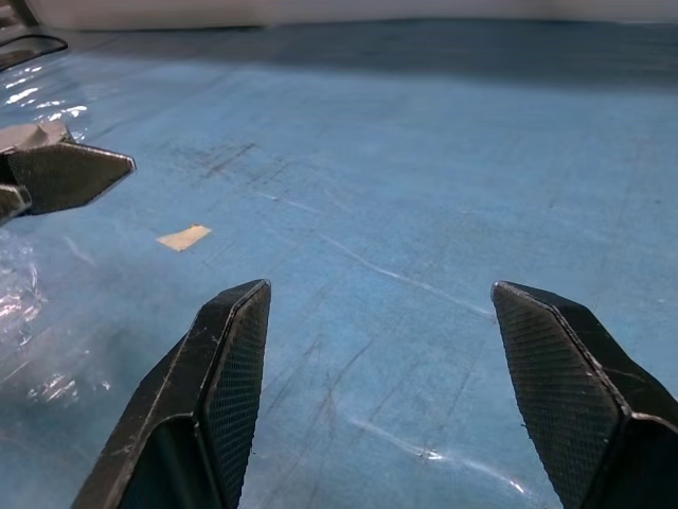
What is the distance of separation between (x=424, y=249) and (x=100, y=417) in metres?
0.171

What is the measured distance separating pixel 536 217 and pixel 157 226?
0.783ft

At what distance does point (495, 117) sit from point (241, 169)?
8.05 inches

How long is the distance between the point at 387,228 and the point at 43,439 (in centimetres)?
19.1

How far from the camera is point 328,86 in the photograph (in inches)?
17.31

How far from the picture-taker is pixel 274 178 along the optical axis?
0.310 metres

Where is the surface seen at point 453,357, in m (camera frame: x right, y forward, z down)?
(0.049, 0.171, 0.042)

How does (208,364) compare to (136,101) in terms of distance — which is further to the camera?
(136,101)

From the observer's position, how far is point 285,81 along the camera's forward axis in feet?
1.560

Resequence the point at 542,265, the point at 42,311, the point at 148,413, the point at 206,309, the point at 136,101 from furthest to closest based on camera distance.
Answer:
the point at 136,101
the point at 42,311
the point at 542,265
the point at 206,309
the point at 148,413

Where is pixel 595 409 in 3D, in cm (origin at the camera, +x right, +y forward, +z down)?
(4.1, 6.5, 2.4)

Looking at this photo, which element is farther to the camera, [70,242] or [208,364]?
[70,242]

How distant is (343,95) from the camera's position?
41.2cm

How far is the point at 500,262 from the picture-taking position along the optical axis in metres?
0.208

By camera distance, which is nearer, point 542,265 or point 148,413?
point 148,413

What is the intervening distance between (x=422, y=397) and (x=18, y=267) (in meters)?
0.271

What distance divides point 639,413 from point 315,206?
228 mm

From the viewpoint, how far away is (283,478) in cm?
14.6

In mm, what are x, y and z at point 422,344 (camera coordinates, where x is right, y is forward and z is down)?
(38, 179, 38)

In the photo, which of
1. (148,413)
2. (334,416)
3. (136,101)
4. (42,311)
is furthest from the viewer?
(136,101)

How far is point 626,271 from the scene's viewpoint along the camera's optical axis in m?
0.191

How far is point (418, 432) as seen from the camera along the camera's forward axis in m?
0.151

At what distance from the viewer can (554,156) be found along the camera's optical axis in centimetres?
27.4
